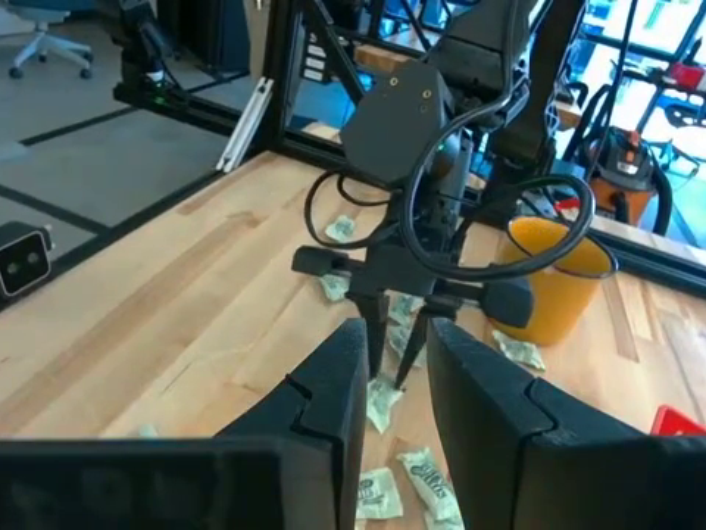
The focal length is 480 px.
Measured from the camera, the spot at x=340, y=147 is 0.758 m away.
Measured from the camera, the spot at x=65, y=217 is 1.908 m away.
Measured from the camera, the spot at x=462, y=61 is 0.345 m away.
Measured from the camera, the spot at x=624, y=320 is 0.554 m away.
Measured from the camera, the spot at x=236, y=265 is 0.488 m away.
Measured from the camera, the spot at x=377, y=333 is 0.378 m away.
